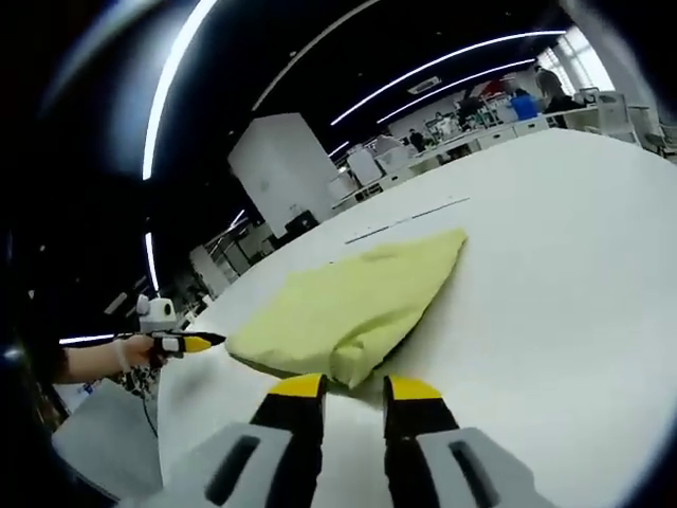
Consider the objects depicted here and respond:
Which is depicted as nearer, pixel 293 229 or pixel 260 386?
pixel 260 386

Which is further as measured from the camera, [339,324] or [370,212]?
[370,212]

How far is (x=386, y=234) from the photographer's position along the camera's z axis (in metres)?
0.398

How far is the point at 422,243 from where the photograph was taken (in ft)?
0.836

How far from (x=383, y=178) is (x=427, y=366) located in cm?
238.6

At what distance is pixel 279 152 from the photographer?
8.532ft

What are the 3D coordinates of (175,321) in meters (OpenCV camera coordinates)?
(-0.338, 0.095, 0.322)

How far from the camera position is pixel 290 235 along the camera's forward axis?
2966 mm

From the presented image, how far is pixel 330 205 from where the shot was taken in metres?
3.024

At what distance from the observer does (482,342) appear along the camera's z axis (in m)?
0.109

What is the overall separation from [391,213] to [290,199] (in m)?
2.626

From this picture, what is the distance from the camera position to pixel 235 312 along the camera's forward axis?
580 millimetres

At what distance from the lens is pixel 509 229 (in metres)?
0.182

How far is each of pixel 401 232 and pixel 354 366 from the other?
0.934ft

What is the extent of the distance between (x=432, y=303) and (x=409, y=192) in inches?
22.37

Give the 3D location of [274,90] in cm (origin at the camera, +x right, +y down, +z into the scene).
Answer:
(-106.4, -249.9, 218.4)

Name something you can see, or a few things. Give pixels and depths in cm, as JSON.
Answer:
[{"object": "garment", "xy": [349, 296], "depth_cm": 24.6}, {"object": "white pillar", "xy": [280, 175], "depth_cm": 270.3}]

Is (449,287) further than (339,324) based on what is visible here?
No
